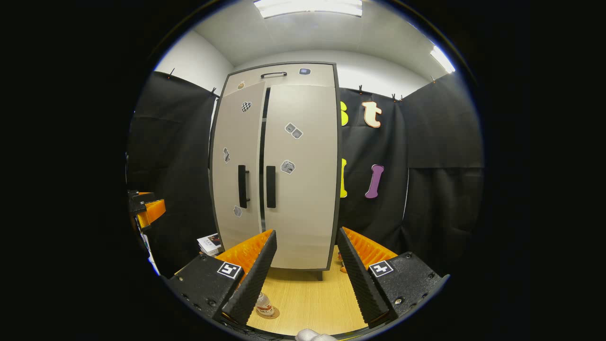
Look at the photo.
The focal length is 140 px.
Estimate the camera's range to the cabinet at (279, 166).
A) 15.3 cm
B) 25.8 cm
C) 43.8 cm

C)

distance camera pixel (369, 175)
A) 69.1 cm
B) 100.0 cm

B)

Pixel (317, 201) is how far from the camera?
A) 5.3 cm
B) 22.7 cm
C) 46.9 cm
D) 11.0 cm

C)

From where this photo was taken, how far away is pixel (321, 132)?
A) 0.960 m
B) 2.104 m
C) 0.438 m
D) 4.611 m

C)

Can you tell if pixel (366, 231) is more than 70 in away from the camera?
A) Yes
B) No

B)

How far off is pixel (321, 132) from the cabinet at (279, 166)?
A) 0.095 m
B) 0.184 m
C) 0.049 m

B)

